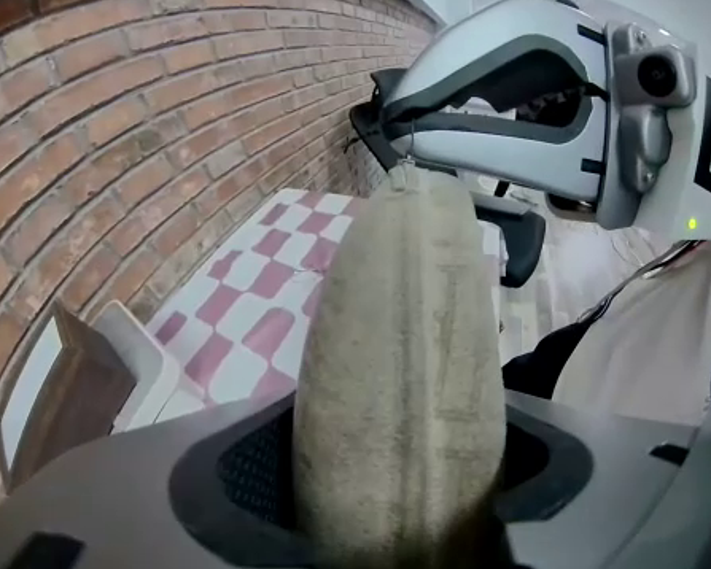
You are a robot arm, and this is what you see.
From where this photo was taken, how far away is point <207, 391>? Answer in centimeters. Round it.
33 centimeters.
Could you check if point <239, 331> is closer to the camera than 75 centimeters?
Yes.
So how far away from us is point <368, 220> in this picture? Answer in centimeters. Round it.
9 centimeters.
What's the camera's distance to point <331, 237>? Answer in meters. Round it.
0.51 meters.
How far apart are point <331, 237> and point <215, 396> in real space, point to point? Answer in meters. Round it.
0.36 meters.
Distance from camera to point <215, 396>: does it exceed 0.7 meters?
No.
